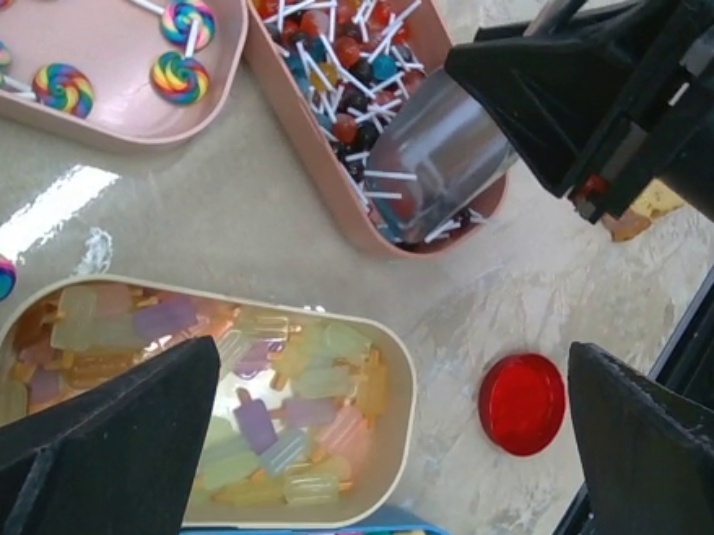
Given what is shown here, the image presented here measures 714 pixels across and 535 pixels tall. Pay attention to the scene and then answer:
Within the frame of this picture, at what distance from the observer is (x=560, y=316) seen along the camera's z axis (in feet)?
1.421

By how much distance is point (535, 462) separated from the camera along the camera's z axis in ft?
1.377

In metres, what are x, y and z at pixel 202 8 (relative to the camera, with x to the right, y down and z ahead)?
(-0.077, -0.130, 0.323)

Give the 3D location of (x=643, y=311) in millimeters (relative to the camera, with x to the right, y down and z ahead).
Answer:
(220, 34, 468)

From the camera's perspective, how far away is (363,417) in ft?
1.156

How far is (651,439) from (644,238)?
0.421 meters

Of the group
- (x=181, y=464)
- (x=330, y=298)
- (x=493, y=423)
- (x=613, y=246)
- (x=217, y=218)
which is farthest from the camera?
(x=613, y=246)

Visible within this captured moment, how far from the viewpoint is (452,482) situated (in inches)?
15.45

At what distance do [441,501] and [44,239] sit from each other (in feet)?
0.863

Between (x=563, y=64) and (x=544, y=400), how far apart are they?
0.261 metres

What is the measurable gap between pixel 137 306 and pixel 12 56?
126 millimetres

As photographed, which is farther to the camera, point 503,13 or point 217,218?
point 503,13

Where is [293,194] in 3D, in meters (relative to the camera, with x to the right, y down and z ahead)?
(-0.034, -0.040, 0.355)

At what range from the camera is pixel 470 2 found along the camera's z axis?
16.07 inches

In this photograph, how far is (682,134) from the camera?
0.186 meters

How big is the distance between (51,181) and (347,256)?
0.152m

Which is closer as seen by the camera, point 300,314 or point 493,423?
point 300,314

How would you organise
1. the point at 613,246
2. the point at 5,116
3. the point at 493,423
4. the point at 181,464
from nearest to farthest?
the point at 181,464 → the point at 5,116 → the point at 493,423 → the point at 613,246

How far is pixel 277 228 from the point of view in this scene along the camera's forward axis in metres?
0.350

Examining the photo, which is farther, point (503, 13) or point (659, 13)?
point (503, 13)

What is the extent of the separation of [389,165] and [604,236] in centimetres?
21.6

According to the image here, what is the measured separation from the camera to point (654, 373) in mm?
477

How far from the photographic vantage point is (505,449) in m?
0.398
